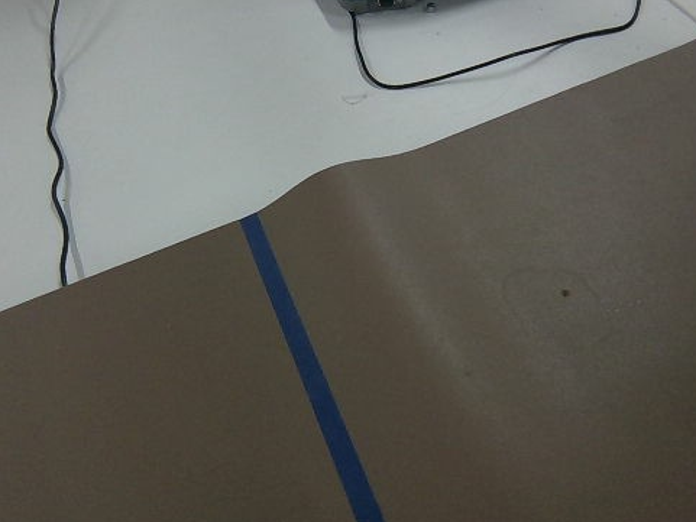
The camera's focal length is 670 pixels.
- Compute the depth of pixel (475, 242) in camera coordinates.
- 329 millimeters
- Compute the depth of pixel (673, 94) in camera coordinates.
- 367 millimeters
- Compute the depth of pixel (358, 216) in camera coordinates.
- 345 millimeters
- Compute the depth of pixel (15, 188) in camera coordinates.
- 552 millimeters
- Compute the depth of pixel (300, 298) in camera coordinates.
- 324 millimeters
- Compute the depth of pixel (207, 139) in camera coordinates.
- 553 millimeters
